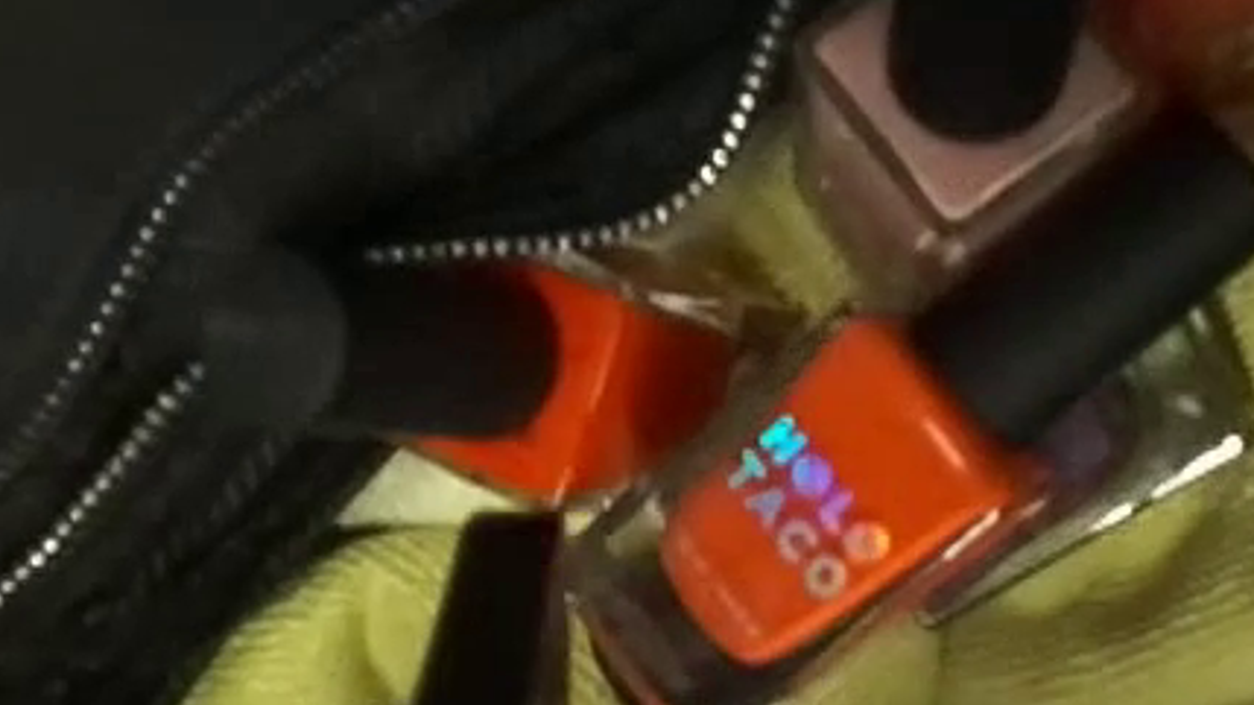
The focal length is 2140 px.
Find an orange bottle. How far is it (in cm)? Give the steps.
Position in the image: (863, 478)
Edge pixels: (860, 319), (1012, 527)
Apparent span = sqrt((1012 - 860)^2 + (527 - 319)^2) = 258 px
Actual span: about 2.3 cm
Depth = focal length * actual span / apparent span = 2140 * 2.3 / 258 = 19.1 cm
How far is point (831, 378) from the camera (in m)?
0.196
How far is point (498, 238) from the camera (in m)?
0.200
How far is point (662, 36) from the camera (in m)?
0.196
